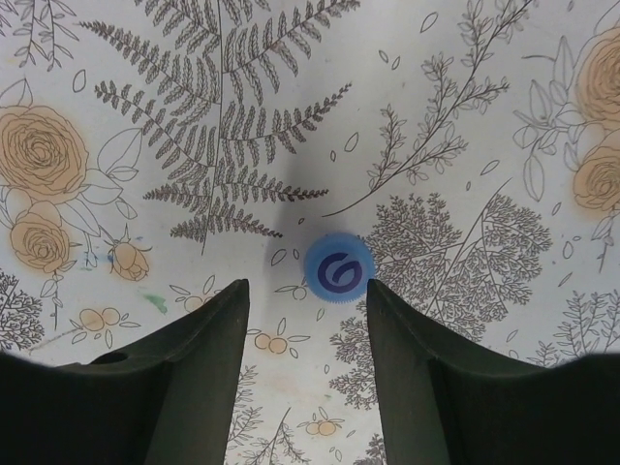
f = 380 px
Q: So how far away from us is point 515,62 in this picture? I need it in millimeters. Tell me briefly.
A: Looking through the camera, point 515,62 is about 145 millimeters away.
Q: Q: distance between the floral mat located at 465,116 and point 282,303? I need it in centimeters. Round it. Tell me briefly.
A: Taking depth into account, the floral mat located at 465,116 and point 282,303 are 11 centimeters apart.
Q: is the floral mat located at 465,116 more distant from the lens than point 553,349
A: No.
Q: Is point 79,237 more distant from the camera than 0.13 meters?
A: Yes.
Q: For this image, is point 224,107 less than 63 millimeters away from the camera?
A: No.
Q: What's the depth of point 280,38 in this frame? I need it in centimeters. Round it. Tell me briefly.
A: The distance from the camera to point 280,38 is 14 centimeters.
